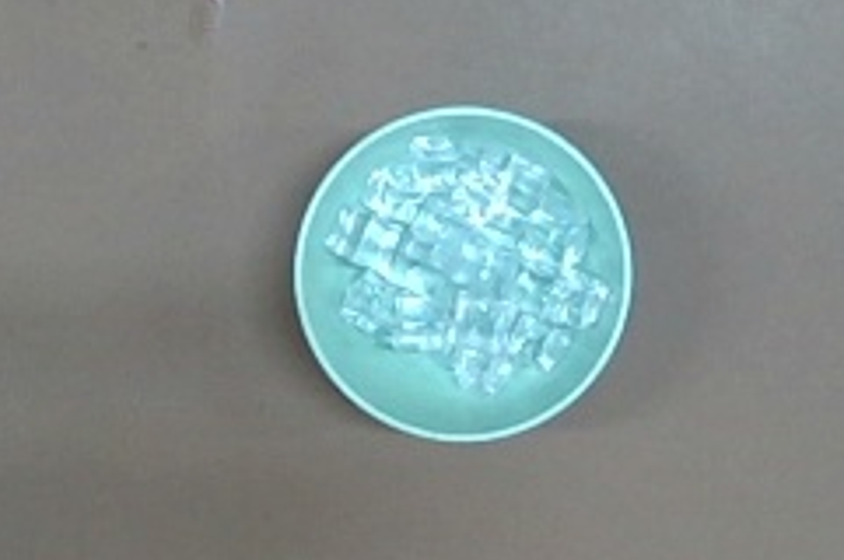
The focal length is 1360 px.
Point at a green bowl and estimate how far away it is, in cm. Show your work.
Position in the image: (400, 390)
Edge pixels: (295, 273), (632, 273)
Apparent size = 632 - 295 = 337 px
True size ≈ 13.8 cm
Depth = focal length * true size / apparent size = 1360 * 13.8 / 337 = 55.7 cm
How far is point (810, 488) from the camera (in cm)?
60.2
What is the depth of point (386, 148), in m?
0.558
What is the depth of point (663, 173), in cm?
58.7
